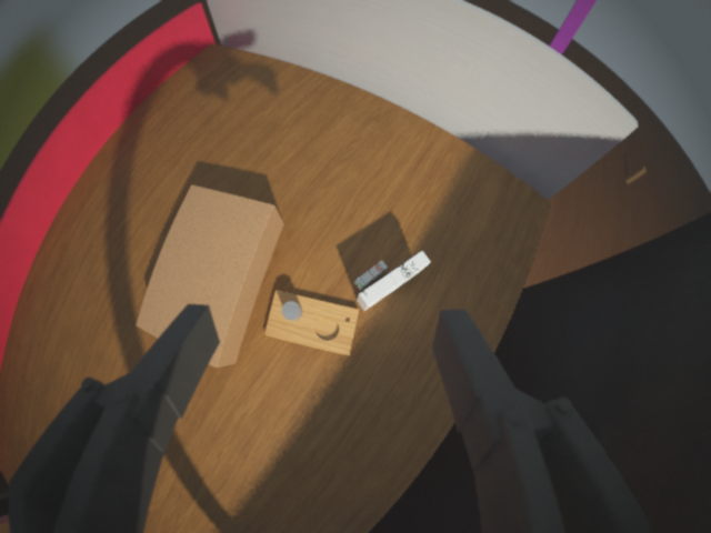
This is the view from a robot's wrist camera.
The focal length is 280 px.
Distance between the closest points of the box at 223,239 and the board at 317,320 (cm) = 2.9
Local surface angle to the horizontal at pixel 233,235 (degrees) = 0
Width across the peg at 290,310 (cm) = 2.7
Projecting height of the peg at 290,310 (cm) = 2.7
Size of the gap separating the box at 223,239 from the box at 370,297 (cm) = 15.2
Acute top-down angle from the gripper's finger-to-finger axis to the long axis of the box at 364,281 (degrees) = 39
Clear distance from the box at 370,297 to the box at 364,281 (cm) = 1.0
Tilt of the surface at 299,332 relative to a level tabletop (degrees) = 0
